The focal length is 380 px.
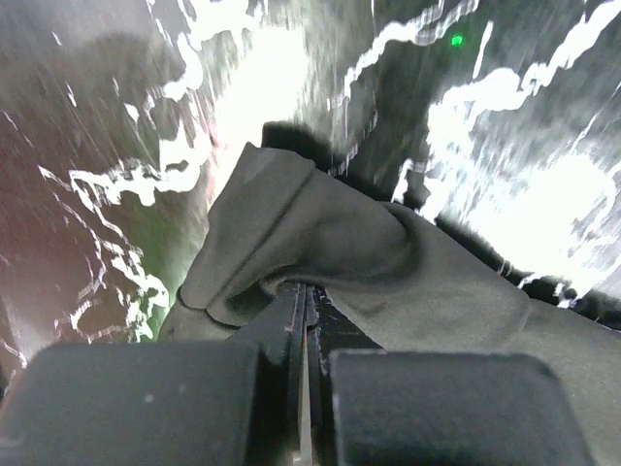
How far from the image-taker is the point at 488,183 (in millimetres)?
126

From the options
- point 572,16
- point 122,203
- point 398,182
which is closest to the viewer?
point 572,16

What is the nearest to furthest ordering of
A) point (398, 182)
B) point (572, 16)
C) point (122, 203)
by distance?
point (572, 16)
point (398, 182)
point (122, 203)

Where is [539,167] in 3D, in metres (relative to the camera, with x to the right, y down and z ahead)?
(0.073, -0.022, 0.120)

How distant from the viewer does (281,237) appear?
0.123 metres

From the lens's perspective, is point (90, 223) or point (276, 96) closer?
point (276, 96)

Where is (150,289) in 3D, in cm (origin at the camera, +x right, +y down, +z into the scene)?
(-7.7, 2.6, 18.1)

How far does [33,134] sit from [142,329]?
0.346 ft

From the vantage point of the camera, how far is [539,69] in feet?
0.345

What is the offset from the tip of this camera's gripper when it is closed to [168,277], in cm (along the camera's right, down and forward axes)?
(-6.4, -0.1, 2.5)

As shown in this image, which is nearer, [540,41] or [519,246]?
[540,41]

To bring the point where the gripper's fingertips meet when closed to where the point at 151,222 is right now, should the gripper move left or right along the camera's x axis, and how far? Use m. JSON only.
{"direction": "left", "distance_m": 0.065}

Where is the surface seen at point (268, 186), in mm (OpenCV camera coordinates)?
(-14, -16, 122)

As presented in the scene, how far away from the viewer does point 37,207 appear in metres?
0.164

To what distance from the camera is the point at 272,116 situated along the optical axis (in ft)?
0.412

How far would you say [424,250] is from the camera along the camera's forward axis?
129mm

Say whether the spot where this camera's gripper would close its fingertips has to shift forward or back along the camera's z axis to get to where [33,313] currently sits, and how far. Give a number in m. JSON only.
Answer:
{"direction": "forward", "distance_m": 0.058}

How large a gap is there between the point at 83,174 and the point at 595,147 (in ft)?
0.596

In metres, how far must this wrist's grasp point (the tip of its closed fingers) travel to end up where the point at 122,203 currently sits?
0.083

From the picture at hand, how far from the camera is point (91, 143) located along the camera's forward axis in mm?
142

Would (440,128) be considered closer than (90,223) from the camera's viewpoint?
Yes

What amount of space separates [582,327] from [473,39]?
113mm

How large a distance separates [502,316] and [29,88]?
0.622 ft

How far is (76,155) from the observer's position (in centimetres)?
14.6

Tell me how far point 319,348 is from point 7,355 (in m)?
0.255

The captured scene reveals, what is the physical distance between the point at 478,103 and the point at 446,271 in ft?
0.180

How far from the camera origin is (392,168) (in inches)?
5.05
